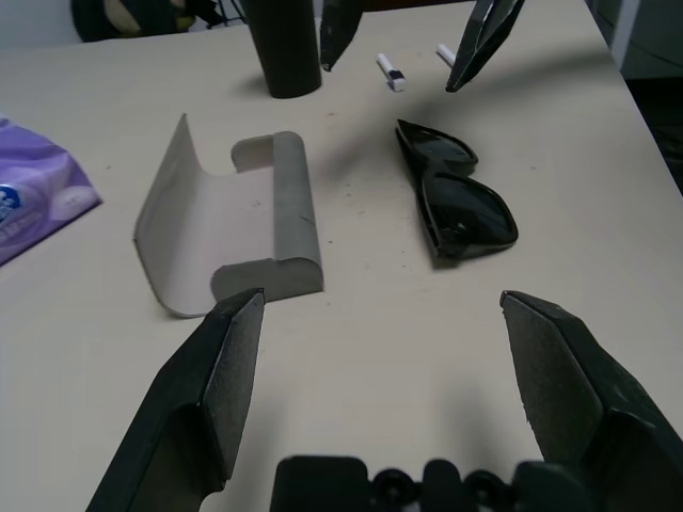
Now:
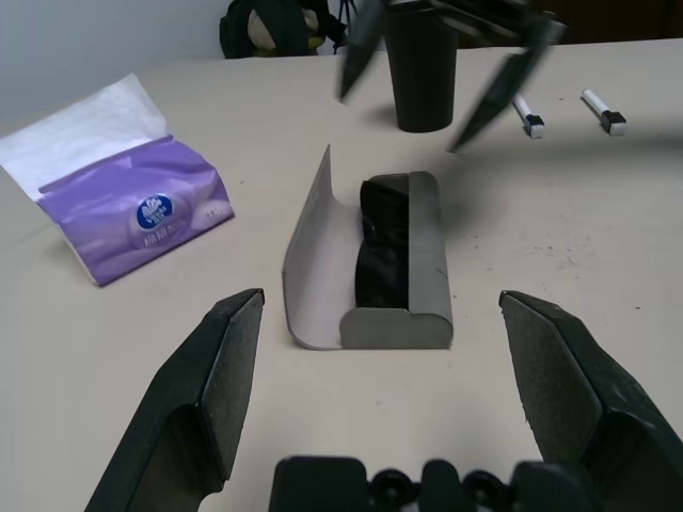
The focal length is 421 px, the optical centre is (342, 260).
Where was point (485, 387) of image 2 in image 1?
[354, 316]
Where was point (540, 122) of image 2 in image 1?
[401, 76]
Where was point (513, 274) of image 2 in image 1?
[378, 214]
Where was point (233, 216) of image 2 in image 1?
[100, 202]
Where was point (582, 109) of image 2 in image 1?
[438, 62]
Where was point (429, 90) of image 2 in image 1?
[292, 53]
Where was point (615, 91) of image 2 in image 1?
hidden
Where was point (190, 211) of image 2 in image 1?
[45, 201]
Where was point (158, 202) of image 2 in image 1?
[2, 194]
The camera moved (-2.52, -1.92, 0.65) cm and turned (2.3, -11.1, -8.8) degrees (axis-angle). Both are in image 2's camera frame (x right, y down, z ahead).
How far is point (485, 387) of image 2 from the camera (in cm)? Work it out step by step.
Same point in image 1: (354, 316)
Lens distortion: small
Without the rotation = (354, 316) rotated by (-2.3, 11.1, 8.8) degrees = (427, 342)
Disparity in x = 427 - 485 = -58 px
Pixels from centre = 427 - 342 = 85 px
Depth = (focal length * move right - pixels from centre * move ahead) / disparity = (421 * (-2.52) - 85 * 0.65) / (-58) = (-1060.92 - 55.25) / (-58) = -1116.17 / (-58) = 19.2 cm
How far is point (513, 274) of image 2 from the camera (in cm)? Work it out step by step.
Same point in image 1: (378, 214)
Lens distortion: small
Without the rotation = (378, 214) rotated by (-2.3, 11.1, 8.8) degrees = (468, 242)
Disparity in x = 468 - 513 = -45 px
Pixels from centre = 468 - 342 = 126 px
Depth = (focal length * move right - pixels from centre * move ahead) / disparity = (421 * (-2.52) - 126 * 0.65) / (-45) = (-1060.92 - 81.9) / (-45) = -1142.82 / (-45) = 25.4 cm
